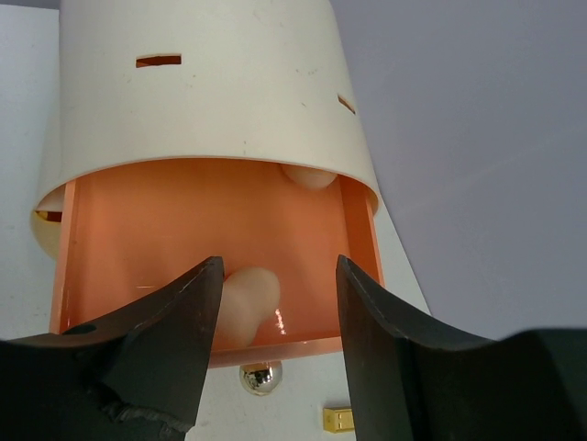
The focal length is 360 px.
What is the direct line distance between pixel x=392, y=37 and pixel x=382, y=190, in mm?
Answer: 218
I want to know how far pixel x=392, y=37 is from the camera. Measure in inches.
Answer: 19.3
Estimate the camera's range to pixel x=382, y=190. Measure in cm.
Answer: 56.8
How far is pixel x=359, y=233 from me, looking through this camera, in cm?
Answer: 26.4
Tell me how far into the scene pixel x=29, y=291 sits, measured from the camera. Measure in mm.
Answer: 319
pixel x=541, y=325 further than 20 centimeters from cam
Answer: Yes.
